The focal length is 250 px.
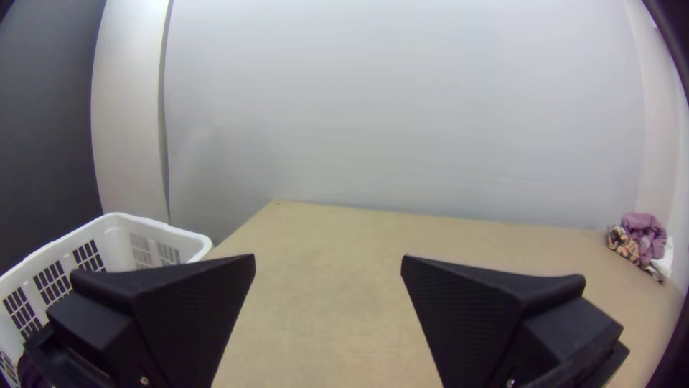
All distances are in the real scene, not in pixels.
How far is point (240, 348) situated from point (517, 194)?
0.68m

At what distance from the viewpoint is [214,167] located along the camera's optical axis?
61.2 centimetres

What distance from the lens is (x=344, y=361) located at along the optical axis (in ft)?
0.61

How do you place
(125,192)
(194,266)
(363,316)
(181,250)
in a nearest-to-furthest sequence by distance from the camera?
(194,266)
(363,316)
(181,250)
(125,192)

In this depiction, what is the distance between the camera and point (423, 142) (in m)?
0.52

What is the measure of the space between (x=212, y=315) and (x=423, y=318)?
0.255 feet

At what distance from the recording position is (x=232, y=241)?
14.46 inches

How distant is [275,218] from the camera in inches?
17.99

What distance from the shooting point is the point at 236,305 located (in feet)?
0.28

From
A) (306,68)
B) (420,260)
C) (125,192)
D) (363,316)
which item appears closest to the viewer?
(420,260)

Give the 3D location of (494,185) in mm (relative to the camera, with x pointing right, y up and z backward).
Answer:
(417, 33, -516)

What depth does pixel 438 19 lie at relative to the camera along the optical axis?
0.41m

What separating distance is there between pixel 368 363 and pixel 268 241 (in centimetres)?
24.6

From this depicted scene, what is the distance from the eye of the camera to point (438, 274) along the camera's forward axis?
0.253ft

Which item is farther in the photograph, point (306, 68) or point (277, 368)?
point (306, 68)

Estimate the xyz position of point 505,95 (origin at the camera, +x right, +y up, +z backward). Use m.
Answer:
(0.427, 0.248, -0.441)

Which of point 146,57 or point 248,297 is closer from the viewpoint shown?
point 248,297

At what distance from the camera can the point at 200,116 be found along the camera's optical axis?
1.872ft

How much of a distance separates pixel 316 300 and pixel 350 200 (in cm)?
34.5

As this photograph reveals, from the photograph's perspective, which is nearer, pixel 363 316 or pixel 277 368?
pixel 277 368

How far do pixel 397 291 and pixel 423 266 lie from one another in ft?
0.71

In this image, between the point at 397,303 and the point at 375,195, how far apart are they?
0.34 metres

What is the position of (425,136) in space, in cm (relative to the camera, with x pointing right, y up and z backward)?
(22.1, 13.9, -51.3)
